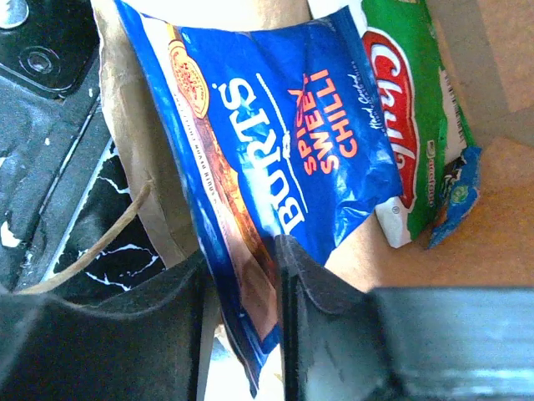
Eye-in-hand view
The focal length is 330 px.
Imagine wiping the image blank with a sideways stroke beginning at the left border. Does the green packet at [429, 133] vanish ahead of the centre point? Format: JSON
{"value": "no"}
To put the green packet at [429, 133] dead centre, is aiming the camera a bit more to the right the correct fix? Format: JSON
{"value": "yes"}
